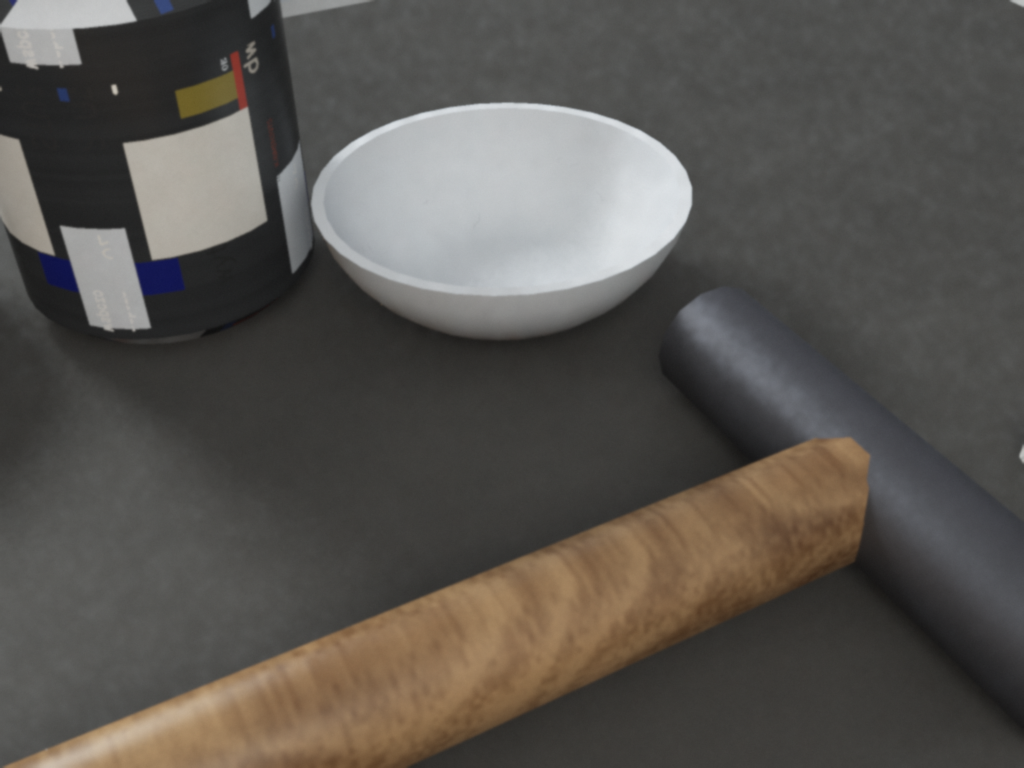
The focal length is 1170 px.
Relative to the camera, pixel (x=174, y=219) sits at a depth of 26.7 centimetres.
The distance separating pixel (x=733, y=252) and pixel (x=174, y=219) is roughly 14.8 centimetres.
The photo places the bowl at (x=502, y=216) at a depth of 32.7 centimetres.
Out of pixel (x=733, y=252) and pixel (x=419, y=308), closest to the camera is pixel (x=419, y=308).
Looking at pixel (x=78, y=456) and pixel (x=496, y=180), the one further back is pixel (x=496, y=180).
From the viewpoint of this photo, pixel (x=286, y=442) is 26.4 centimetres away.
